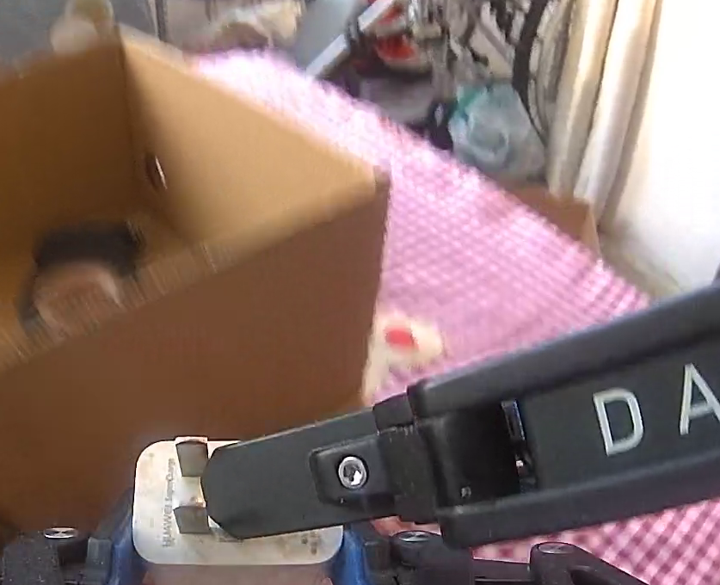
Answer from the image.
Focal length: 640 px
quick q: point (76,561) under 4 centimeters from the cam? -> No
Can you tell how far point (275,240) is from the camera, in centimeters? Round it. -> Approximately 18 centimeters
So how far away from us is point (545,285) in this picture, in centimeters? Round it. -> Approximately 35 centimeters
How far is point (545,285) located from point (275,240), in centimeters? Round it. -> Approximately 21 centimeters
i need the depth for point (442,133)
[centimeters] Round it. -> Approximately 123 centimeters
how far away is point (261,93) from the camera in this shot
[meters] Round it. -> Approximately 0.51 meters
